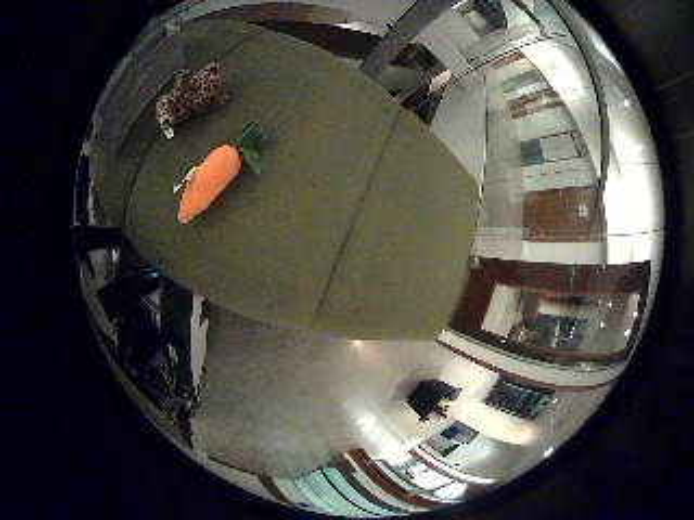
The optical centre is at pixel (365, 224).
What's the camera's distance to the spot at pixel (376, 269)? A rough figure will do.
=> around 40 cm
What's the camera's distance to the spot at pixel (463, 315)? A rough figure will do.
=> around 119 cm
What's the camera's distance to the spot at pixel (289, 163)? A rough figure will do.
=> around 32 cm
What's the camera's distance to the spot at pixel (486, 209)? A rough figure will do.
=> around 156 cm
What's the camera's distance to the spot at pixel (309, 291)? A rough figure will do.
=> around 32 cm
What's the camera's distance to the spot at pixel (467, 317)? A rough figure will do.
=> around 114 cm
